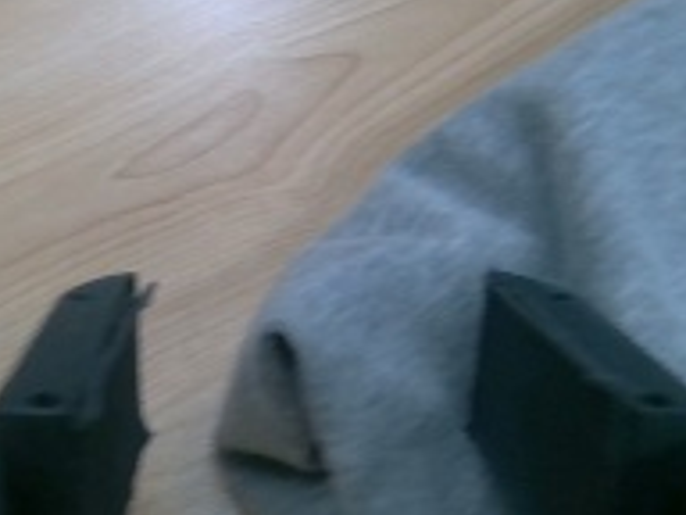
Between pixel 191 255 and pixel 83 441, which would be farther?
pixel 191 255

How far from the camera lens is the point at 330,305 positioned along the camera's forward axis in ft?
0.306

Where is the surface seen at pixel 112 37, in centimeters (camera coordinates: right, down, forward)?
(-5.2, -4.9, 17.1)

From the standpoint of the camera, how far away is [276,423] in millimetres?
94

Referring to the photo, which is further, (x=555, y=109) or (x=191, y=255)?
(x=191, y=255)

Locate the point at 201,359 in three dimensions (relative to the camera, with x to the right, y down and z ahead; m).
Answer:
(-0.024, 0.017, 0.128)

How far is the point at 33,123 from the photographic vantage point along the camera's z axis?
15.4 centimetres

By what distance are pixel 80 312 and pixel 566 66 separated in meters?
0.071

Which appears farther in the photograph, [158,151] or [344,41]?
[344,41]

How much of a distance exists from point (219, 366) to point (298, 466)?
0.095 feet

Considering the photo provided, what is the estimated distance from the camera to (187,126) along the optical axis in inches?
6.22

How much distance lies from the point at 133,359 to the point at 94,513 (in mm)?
22

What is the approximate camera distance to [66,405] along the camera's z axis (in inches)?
2.70

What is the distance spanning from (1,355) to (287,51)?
9.2 centimetres

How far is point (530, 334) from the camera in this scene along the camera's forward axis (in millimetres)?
86

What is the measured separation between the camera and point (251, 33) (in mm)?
177

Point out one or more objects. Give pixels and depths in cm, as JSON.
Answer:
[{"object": "grey cloth", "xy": [401, 398], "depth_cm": 9.4}]

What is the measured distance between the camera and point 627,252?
95 mm
